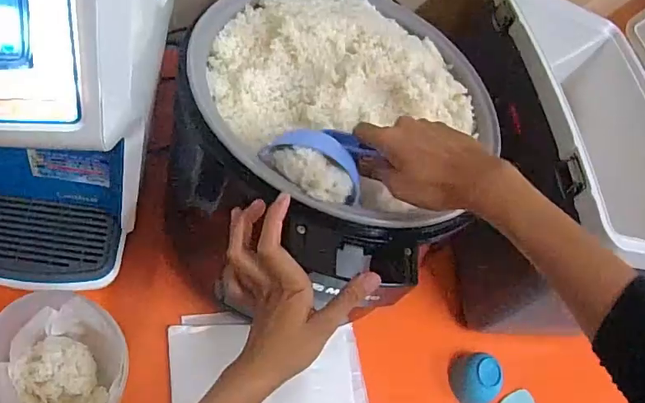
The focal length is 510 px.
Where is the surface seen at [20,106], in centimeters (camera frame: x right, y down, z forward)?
(-20.1, -7.0, 29.7)

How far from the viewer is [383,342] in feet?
2.45

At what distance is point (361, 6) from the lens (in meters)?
0.61

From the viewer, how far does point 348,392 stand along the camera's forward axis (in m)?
0.69

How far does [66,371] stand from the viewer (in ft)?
1.66

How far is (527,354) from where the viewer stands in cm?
136.9

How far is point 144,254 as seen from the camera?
0.66 metres

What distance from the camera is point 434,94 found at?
21.30 inches

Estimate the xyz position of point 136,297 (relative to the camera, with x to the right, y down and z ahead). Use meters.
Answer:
(-0.244, 0.128, 0.630)

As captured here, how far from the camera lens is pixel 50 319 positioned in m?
0.54

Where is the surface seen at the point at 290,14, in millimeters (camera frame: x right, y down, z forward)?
(-28, -210, 543)

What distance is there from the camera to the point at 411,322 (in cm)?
78.5
